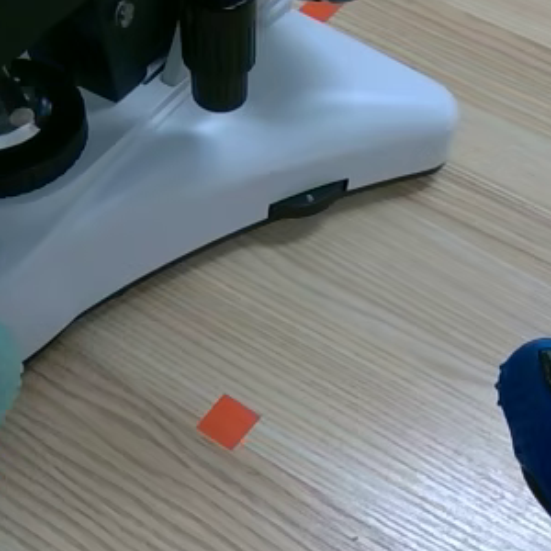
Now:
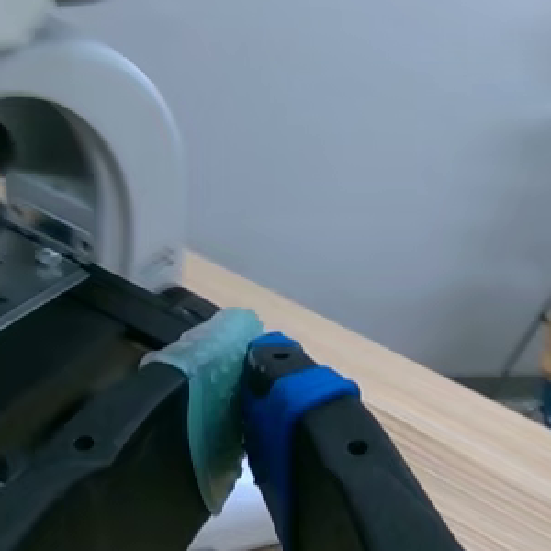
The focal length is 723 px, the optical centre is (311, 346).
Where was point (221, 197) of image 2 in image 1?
out of view
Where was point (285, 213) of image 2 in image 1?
out of view
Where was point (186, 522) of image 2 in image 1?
on the gripper
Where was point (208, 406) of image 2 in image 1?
on the gripper
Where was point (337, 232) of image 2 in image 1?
out of view
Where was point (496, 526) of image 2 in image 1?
out of view
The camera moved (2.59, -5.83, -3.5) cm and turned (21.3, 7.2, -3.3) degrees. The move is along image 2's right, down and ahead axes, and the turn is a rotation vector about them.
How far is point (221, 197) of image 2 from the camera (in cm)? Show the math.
In image 1: out of view, so can't triangulate
Depth by eye ≈ 124.7 cm
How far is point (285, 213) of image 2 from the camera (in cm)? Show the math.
In image 1: out of view, so can't triangulate
Depth by eye ≈ 129.3 cm
